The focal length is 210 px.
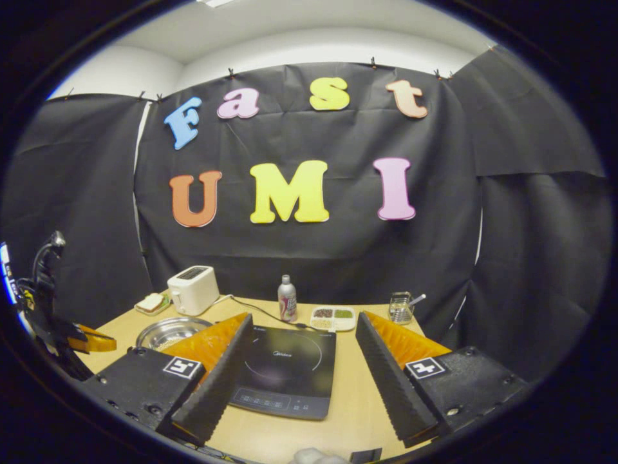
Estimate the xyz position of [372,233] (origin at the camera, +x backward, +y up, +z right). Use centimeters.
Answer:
(-84.1, -0.7, 26.4)

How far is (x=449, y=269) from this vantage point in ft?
2.66

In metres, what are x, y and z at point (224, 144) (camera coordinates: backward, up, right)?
(-0.893, 0.497, -0.417)

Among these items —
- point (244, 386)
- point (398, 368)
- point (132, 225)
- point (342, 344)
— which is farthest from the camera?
point (132, 225)

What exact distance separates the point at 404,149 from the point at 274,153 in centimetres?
59.0

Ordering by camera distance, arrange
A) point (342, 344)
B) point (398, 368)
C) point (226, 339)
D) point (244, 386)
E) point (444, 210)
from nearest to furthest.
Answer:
point (398, 368), point (226, 339), point (244, 386), point (342, 344), point (444, 210)

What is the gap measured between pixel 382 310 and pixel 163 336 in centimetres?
77.5

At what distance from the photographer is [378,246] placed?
33.53 inches

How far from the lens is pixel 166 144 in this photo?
0.90 meters

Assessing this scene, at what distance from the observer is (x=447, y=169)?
76.5 cm

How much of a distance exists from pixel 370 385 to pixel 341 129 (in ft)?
3.51

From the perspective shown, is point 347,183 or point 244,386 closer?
point 244,386

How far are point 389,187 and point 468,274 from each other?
64.0 centimetres

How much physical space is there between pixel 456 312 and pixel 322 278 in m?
0.79

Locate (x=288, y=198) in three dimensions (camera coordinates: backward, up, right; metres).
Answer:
(-0.878, 0.164, -0.089)

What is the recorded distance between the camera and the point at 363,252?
857 millimetres

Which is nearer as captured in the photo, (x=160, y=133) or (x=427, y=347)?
(x=427, y=347)

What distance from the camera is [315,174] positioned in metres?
0.86

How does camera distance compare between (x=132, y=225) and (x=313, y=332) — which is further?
(x=132, y=225)

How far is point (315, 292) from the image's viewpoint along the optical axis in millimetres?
903

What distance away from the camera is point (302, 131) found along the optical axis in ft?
2.83

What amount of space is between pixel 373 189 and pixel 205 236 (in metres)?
0.81

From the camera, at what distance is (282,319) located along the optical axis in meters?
0.69
